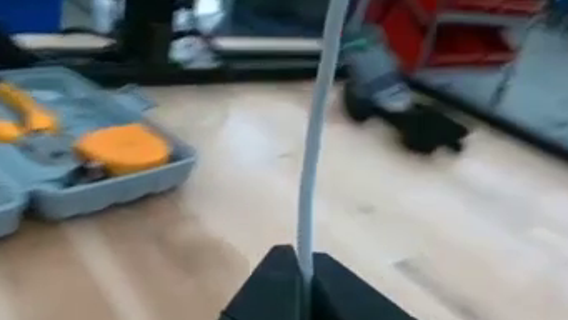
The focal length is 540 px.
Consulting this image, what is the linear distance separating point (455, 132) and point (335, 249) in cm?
29.7

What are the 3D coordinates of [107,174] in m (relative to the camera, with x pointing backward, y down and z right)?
(-0.342, 0.009, -0.115)

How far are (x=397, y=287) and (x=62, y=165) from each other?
0.730 ft

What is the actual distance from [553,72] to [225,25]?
3.16m

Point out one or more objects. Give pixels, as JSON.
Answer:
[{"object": "white cord", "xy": [302, 247]}]

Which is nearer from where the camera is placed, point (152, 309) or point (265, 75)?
point (152, 309)

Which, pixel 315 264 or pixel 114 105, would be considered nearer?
pixel 315 264

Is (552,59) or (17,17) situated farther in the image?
(552,59)

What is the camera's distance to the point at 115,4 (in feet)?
1.75

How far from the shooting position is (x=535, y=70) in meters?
4.42

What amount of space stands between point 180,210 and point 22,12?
5.265ft

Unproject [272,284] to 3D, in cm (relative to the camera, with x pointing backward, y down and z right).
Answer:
(-8.6, 2.0, -0.2)

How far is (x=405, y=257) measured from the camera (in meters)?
0.37

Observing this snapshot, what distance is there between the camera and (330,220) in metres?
0.39

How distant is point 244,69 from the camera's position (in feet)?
2.06

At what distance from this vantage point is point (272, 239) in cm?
35.0

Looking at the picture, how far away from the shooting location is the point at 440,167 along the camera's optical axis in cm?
53.0

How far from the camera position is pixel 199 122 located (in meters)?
0.50
